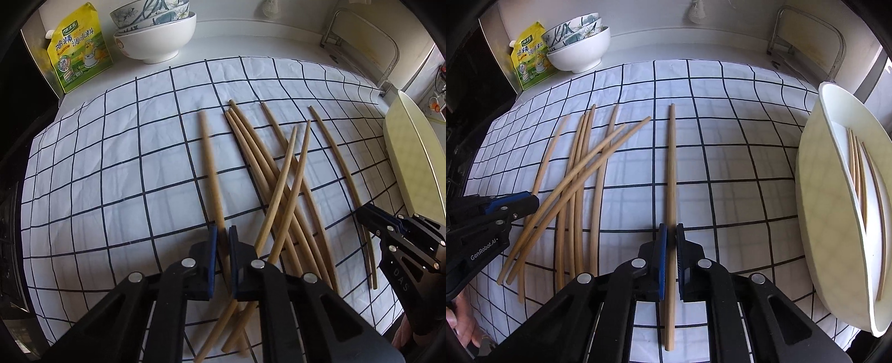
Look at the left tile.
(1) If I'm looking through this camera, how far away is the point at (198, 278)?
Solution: about 7.2 cm
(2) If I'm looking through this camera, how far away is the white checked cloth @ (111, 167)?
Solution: about 14.3 cm
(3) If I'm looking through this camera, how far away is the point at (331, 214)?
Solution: about 13.8 cm
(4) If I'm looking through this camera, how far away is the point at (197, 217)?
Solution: about 13.2 cm
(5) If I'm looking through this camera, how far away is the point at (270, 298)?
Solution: about 5.5 cm
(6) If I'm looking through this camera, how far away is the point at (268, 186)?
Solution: about 14.0 cm
